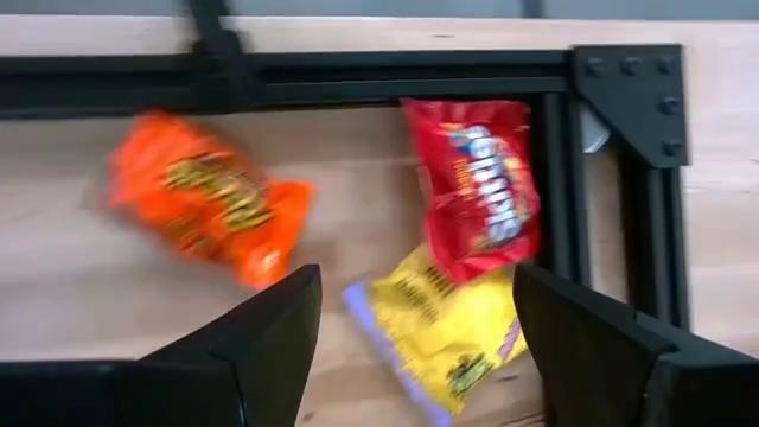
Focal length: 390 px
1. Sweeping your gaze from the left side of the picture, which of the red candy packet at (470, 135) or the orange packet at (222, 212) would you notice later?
the red candy packet
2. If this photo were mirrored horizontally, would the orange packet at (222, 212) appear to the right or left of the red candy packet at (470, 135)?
right
